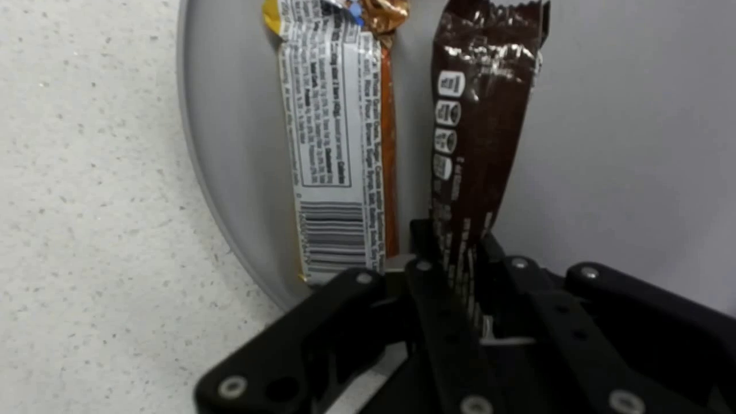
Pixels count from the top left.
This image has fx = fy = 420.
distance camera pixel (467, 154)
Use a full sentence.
Pixel (467, 154) is at a depth of 12.9 centimetres.

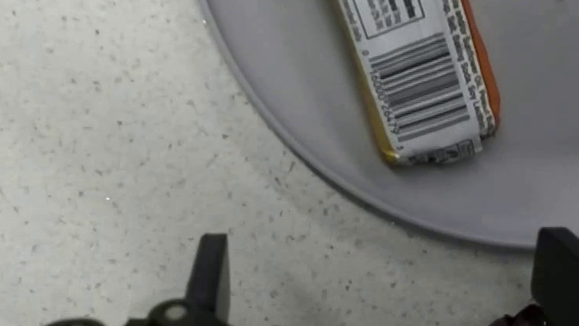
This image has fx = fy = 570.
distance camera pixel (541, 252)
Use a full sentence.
Pixel (541, 252) is at a depth of 15.6 centimetres.

